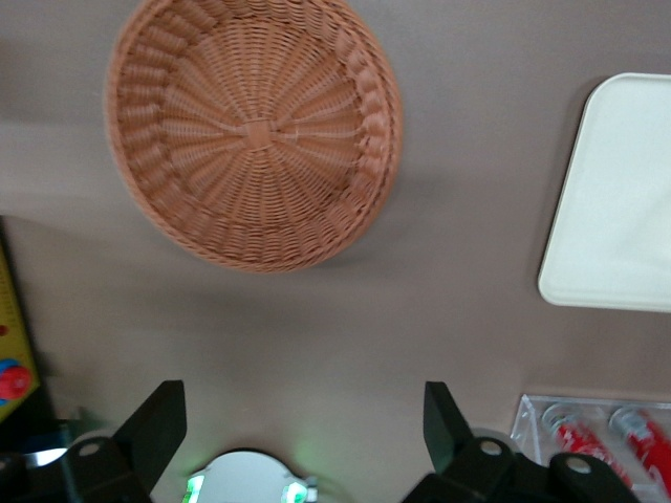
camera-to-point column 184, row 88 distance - 424 mm
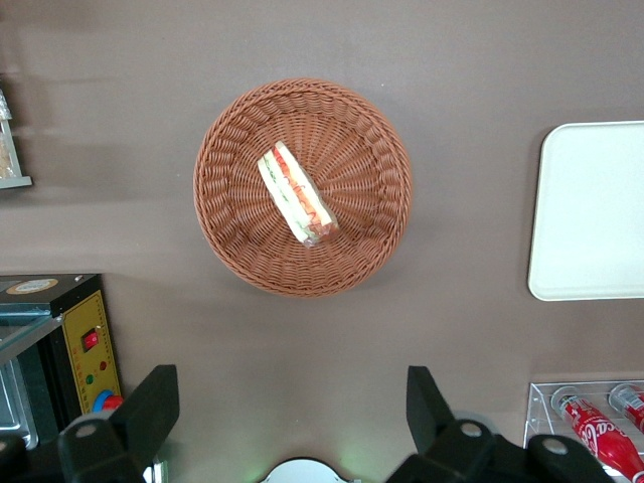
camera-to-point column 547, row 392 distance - 648 mm
